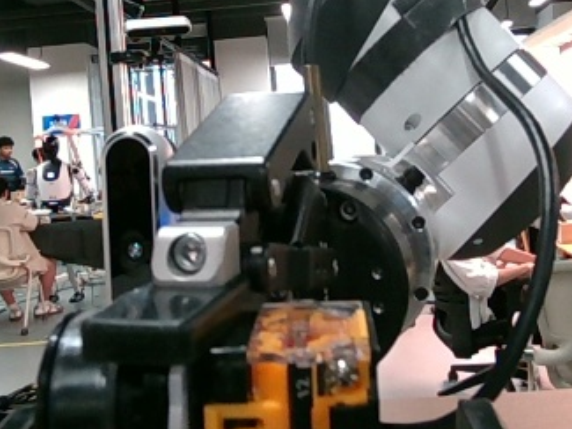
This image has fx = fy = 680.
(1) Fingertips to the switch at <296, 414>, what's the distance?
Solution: 0.040 meters
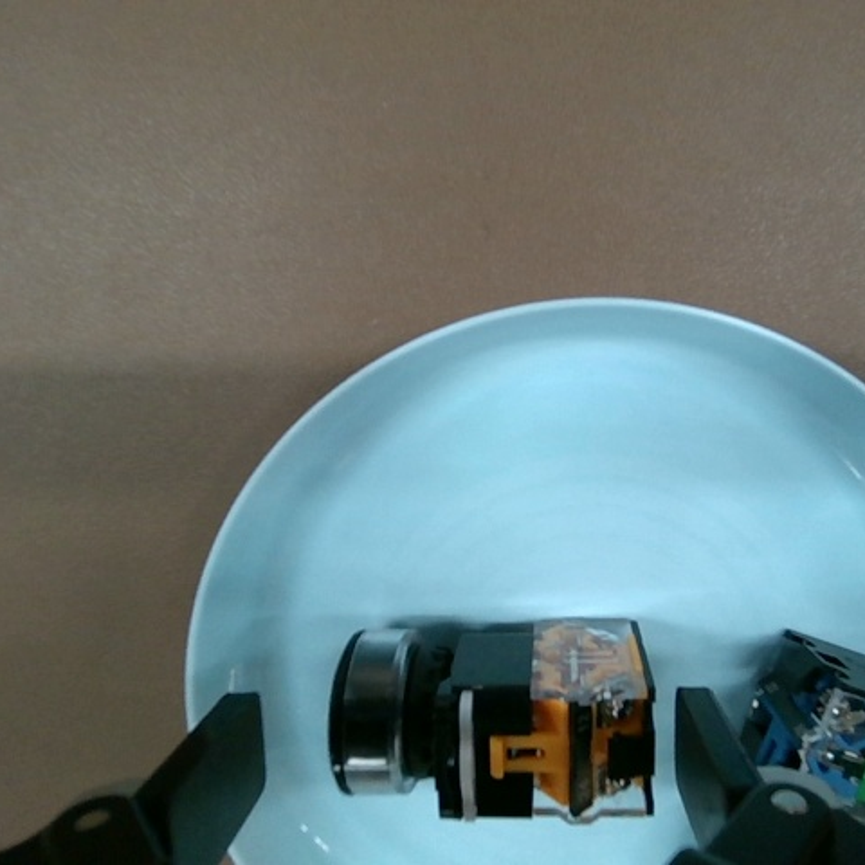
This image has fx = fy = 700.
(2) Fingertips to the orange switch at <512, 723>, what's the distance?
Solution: 0.028 meters
